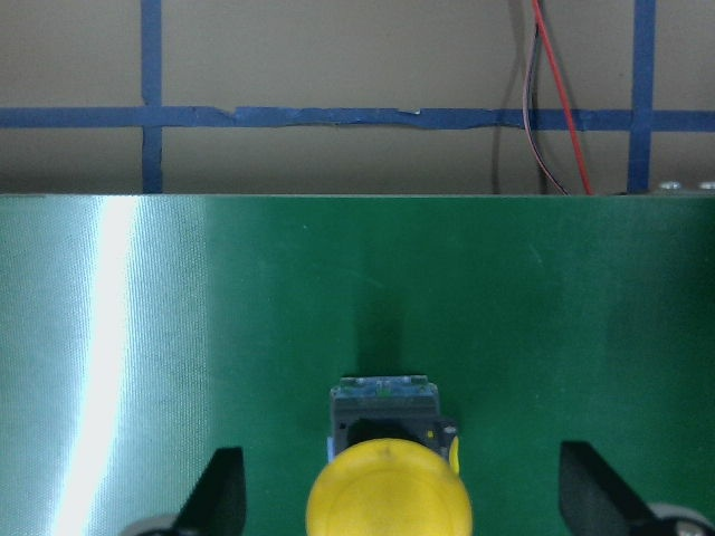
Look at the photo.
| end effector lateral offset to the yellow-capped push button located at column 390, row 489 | left 4mm |
